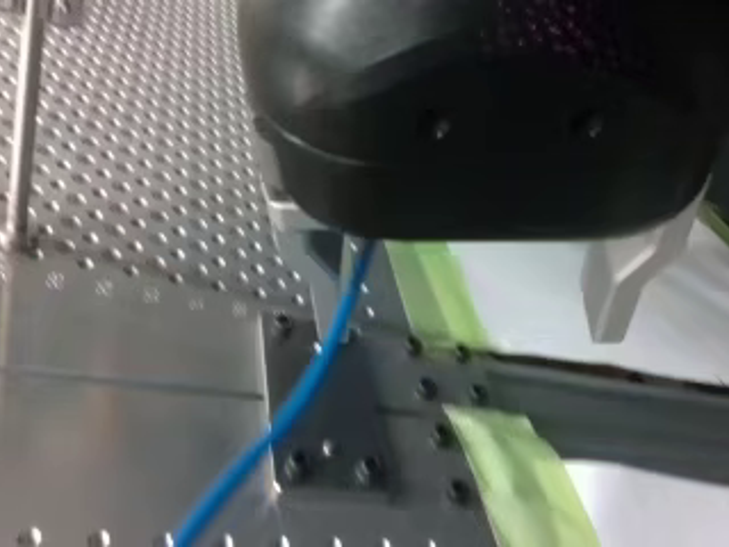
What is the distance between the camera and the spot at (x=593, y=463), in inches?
12.9
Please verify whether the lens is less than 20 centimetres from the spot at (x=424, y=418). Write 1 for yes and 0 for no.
0
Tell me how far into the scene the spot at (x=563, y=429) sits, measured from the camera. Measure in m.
0.366
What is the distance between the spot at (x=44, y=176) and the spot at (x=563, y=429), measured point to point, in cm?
30.2
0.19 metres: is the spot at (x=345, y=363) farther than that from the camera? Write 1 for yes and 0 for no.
1
